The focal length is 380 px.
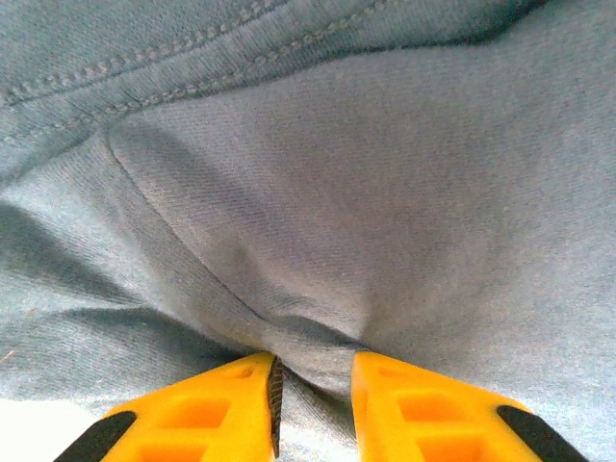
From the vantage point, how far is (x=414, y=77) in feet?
0.208

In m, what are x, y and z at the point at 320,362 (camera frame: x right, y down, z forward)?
(0.003, 0.032, 0.091)

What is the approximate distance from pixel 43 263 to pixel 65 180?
0.019 m

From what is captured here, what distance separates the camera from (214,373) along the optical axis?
0.078 m

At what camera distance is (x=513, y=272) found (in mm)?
82

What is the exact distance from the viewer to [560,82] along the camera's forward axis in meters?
0.063

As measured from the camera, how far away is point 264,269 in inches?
3.12

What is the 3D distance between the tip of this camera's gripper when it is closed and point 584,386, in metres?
0.068

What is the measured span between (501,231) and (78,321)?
0.094 m

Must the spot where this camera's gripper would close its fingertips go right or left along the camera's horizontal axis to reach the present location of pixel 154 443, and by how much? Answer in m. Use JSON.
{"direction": "left", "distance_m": 0.025}

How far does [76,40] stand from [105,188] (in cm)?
2.5

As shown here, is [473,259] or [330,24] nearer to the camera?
[330,24]

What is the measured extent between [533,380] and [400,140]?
0.073 meters

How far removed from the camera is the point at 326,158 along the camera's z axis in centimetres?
6.9

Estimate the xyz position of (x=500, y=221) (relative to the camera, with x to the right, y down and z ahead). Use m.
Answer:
(0.039, -0.002, 0.076)

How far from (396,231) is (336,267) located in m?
0.014

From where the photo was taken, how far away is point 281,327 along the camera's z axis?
8.7 cm

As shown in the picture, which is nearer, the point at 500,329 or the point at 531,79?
the point at 531,79

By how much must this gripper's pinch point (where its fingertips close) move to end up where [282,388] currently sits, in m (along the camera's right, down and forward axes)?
(-0.008, 0.006, 0.003)

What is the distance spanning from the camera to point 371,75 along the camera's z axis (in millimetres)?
63

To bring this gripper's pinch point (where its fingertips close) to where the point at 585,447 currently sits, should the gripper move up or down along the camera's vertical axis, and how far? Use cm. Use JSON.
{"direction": "down", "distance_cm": 2.7}

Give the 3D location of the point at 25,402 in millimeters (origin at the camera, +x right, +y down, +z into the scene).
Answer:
(-70, 43, 93)

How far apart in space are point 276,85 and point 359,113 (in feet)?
0.049

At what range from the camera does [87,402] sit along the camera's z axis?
0.293 feet
